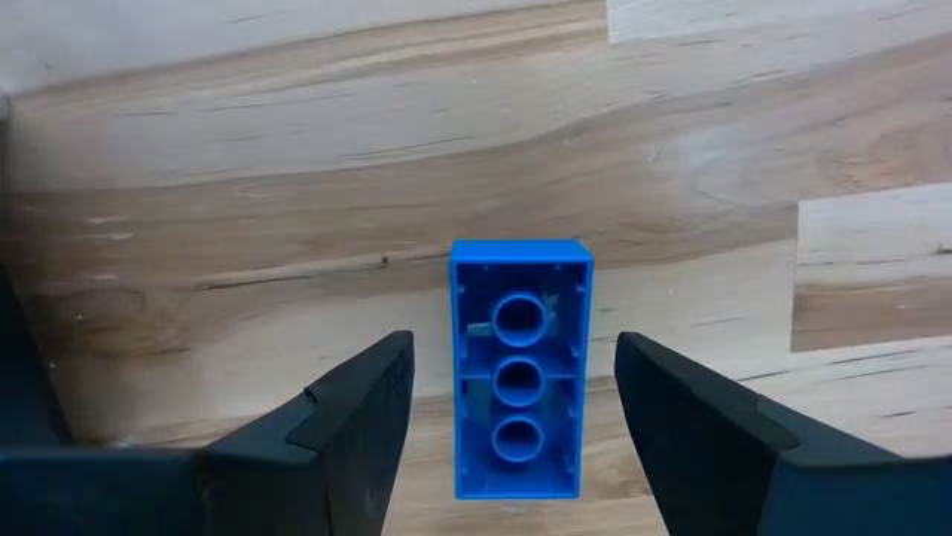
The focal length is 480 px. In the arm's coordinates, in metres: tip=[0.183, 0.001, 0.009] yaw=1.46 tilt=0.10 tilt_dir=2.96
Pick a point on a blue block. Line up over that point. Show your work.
Blue block: pixel (521, 280)
Spot straight below the gripper: (522, 350)
Gap right in the image ≈ 0.000 m
Gap up in the image ≈ 0.017 m
Image right, in the arm's axes = (cos(yaw), sin(yaw)) = (cos(1.46), sin(1.46)) = (0.111, 0.994)
Image up, in the arm's axes = (-sin(yaw), cos(yaw)) = (-0.994, 0.111)
Move = gap right × image right + gap up × image up = 0.000 × (0.111, 0.994) + 0.017 × (-0.994, 0.111) = (-0.017, 0.002) m
Goal = tip + move = (0.183, 0.001) + (-0.017, 0.002) = (0.166, 0.003) m
Length of the move = √((-0.017)² + 0.002²) = 0.017 m
Already lined up (within 0.02 m)? 0.017 < 0.02, so yes
